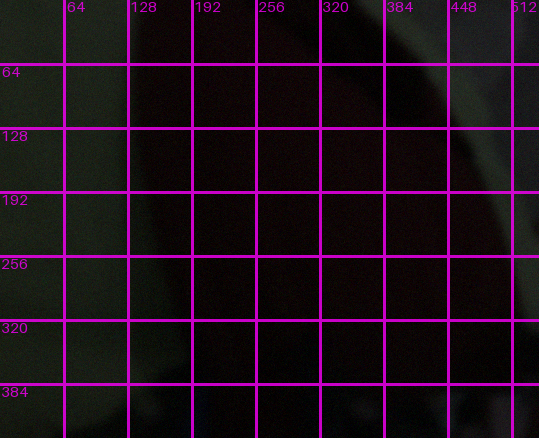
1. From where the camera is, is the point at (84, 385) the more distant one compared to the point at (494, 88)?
No
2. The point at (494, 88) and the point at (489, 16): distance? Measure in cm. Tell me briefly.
Just about 66.9 centimetres.
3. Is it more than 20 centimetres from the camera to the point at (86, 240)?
No
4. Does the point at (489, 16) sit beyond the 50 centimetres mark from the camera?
Yes
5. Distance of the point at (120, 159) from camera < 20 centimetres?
Yes
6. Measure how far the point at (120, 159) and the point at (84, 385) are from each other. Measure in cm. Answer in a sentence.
They're about 7.6 centimetres apart.
